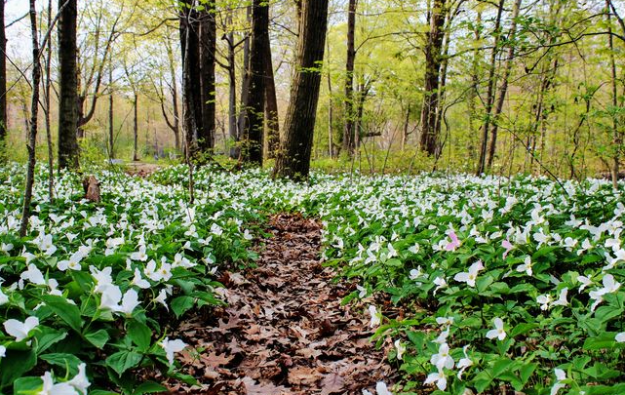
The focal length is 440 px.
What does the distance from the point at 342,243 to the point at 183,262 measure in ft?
6.82

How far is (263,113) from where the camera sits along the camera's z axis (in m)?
12.0

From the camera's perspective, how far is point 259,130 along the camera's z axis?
12.5 m

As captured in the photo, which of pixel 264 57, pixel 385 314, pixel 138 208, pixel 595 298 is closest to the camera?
pixel 595 298

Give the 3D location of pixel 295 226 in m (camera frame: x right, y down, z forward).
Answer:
(-0.26, 0.47, 6.86)

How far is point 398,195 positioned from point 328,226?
4.83ft

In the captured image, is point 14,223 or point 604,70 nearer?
point 14,223

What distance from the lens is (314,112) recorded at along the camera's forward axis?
10.0 meters

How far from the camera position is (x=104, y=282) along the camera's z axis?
5.80ft

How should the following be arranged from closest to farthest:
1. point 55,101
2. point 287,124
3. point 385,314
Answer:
point 385,314 → point 287,124 → point 55,101

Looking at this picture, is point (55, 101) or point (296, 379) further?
point (55, 101)

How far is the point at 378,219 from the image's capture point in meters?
4.79

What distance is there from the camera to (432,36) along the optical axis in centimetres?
1091

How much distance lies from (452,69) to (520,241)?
6.92 m

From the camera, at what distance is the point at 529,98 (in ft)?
21.9

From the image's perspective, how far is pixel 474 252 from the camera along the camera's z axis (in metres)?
3.02

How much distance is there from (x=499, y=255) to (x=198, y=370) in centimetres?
210

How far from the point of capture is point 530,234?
3.22m

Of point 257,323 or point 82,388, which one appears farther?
point 257,323

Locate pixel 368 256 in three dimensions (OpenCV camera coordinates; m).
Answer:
(0.48, 0.51, 3.74)

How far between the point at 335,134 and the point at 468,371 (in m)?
22.7

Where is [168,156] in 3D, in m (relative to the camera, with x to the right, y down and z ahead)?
(-3.82, -1.07, 11.54)

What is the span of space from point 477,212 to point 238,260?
2.39 meters
